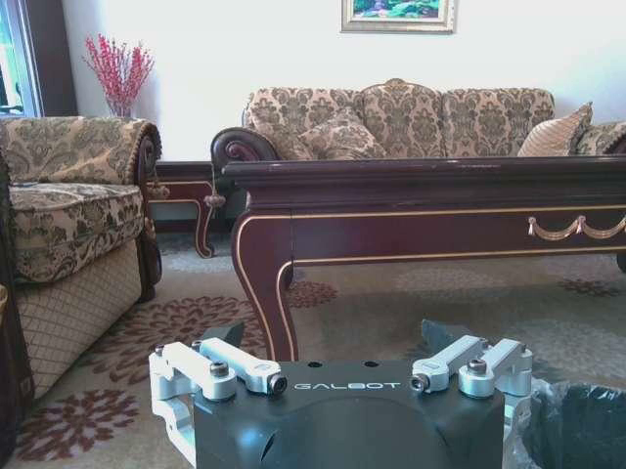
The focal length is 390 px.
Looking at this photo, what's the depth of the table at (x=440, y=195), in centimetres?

77.1 cm

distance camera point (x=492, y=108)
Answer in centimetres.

249.2 cm

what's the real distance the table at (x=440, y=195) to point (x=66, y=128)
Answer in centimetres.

122.2 cm

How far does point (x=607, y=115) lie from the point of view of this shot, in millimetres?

2868 mm

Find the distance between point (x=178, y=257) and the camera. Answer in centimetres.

206.9 cm

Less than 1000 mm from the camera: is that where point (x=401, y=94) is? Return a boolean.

false

